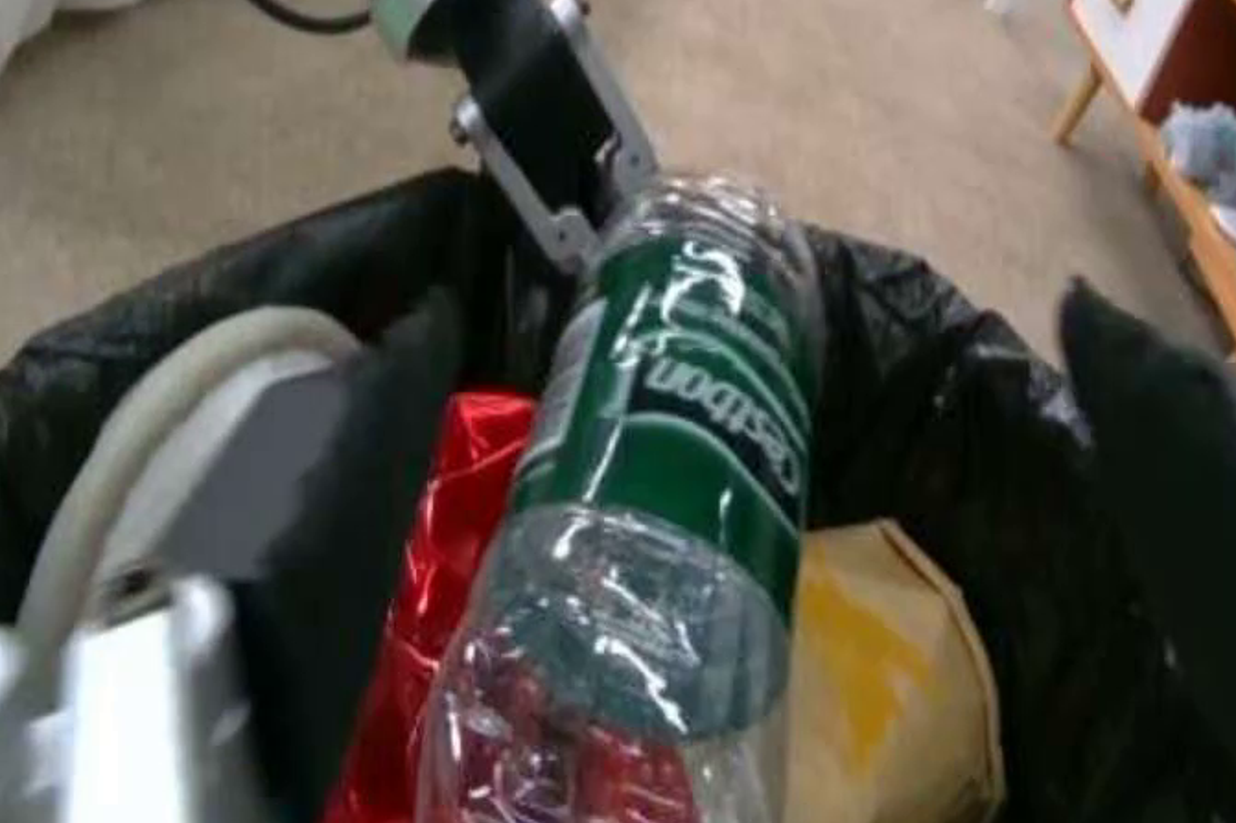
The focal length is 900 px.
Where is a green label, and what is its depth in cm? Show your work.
Position in the image: (671, 418)
Endpoints: (552, 366), (807, 451)
Size in the image = sqrt((807 - 552)^2 + (451 - 366)^2) = 269 px
True size: about 5.2 cm
Distance = focal length * true size / size in the image = 900 * 5.2 / 269 = 17.4 cm
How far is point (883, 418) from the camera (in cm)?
25.1
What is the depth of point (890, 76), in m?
1.691
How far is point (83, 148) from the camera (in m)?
0.809
